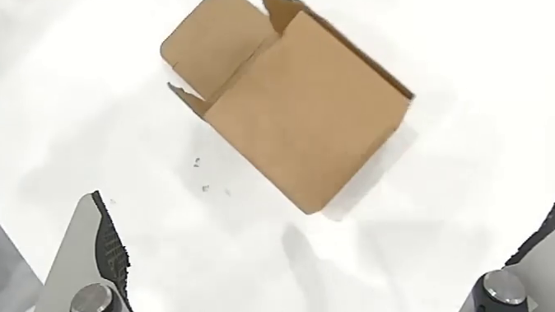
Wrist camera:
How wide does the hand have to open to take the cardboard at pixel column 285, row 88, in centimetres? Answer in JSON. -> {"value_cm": 8.4}
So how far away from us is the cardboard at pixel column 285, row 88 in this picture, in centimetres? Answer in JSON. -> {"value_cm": 21.4}
